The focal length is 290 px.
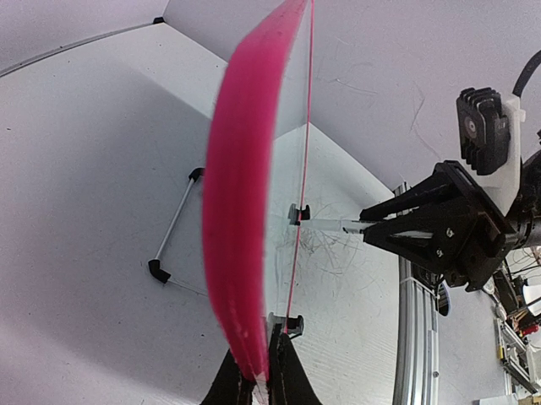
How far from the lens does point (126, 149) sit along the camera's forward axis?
321 mm

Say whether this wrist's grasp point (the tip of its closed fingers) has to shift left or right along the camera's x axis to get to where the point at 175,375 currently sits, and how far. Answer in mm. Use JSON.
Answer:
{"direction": "left", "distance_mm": 77}

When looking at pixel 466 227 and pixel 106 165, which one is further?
pixel 106 165

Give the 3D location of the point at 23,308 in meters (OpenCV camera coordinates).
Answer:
(-0.199, 0.092, 0.168)

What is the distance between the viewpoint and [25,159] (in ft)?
0.78

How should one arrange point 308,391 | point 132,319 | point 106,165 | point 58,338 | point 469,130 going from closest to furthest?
point 308,391
point 469,130
point 58,338
point 132,319
point 106,165

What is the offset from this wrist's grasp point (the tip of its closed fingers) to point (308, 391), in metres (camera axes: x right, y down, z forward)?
(0.011, -0.003, -0.034)

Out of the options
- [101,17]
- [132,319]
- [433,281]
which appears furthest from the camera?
[433,281]

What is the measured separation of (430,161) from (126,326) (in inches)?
27.45

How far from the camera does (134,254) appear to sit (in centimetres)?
25.8

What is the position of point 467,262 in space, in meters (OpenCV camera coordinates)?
(0.154, 0.049, 0.176)

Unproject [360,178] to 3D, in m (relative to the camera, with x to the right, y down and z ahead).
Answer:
(0.213, -0.042, 0.607)

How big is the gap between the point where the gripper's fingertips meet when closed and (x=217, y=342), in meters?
0.18

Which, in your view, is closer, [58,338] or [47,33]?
[58,338]

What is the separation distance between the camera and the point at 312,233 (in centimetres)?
41.5

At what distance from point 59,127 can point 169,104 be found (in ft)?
0.58

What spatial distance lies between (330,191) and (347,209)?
45mm

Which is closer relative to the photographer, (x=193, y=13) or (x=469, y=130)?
(x=469, y=130)

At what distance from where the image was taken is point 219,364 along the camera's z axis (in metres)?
0.24

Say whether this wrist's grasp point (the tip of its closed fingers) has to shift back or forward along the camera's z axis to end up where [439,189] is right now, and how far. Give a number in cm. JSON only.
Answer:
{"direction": "forward", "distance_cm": 9.6}

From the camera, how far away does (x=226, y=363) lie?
7.2cm

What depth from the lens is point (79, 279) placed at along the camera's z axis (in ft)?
0.70

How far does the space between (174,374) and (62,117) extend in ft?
1.05

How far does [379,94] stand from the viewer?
57.3cm

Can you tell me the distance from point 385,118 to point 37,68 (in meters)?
0.68

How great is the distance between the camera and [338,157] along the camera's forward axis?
604mm

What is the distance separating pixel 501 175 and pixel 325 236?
0.970 ft
